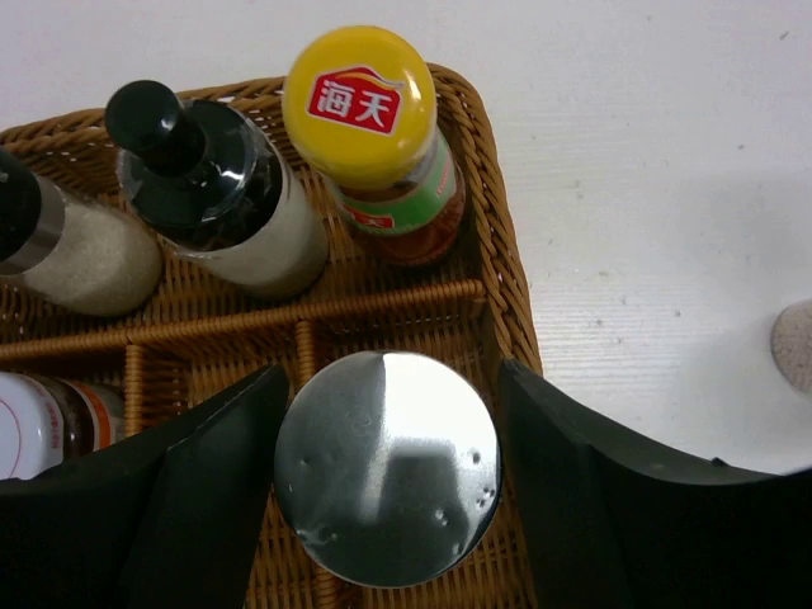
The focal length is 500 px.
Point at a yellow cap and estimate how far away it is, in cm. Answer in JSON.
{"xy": [359, 104], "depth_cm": 10.4}
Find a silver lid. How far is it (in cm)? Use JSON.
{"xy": [387, 476], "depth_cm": 10.7}
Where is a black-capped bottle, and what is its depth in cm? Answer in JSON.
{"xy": [204, 176], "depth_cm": 18.4}
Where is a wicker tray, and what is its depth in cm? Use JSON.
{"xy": [201, 335], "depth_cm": 24.0}
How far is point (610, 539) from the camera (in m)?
0.066
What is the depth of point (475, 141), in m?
0.251
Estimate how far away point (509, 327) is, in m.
0.228
